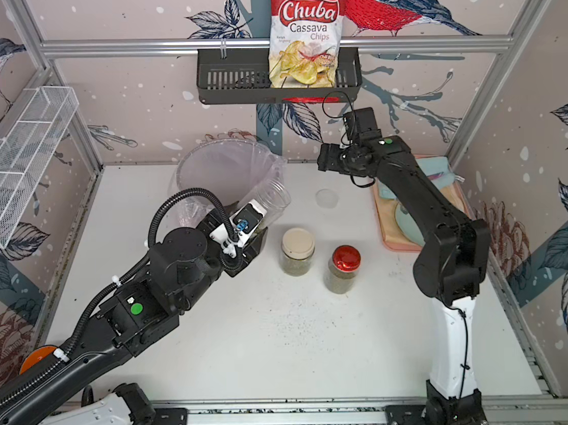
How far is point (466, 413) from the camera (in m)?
0.64
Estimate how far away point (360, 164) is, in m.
0.74
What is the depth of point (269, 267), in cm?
99.0
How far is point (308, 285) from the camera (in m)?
0.96
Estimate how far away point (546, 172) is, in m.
0.89
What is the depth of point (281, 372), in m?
0.82
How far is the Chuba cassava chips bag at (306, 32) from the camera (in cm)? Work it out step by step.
Actual span ≈ 16.9 cm
Opposite edges: (270, 32), (342, 32)
Span in the image = 342 - 270 = 72 px
Focal length ≈ 370 px
Distance = focal length · actual span / span in the image = 370 · 16.9 / 72 = 86.8 cm
